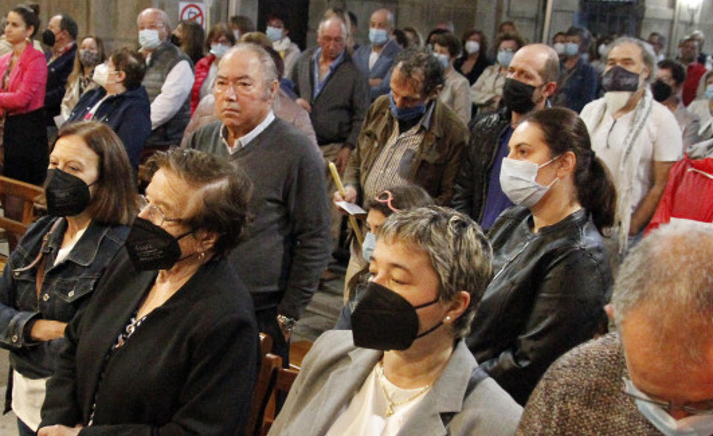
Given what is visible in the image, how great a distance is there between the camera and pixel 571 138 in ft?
9.73

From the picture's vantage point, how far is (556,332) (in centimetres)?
260

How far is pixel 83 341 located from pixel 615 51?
335 centimetres

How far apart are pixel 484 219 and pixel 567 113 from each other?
1.11 m

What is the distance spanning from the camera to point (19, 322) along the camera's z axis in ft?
9.67

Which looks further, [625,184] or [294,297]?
[625,184]

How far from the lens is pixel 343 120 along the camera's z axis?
650 cm

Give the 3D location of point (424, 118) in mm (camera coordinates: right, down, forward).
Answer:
(319, -464, 4630)

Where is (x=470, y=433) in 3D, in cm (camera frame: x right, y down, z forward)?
(23, 43, 198)

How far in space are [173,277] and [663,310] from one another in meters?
1.47

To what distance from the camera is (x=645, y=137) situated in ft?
15.6

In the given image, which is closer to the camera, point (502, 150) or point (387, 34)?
point (502, 150)

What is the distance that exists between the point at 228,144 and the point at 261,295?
599 mm

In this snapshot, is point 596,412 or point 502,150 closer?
point 596,412

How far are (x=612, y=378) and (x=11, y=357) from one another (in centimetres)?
209

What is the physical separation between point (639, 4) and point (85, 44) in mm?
10612

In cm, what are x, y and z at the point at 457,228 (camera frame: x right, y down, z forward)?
(22, 2, 219)

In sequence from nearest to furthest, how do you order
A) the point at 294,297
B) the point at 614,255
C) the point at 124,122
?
the point at 294,297, the point at 614,255, the point at 124,122

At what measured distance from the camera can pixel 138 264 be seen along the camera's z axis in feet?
8.23

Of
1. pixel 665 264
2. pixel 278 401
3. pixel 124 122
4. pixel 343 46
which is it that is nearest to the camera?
pixel 665 264

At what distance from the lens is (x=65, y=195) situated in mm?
3025

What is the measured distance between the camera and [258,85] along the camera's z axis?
365 centimetres

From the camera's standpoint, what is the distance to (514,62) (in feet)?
14.0
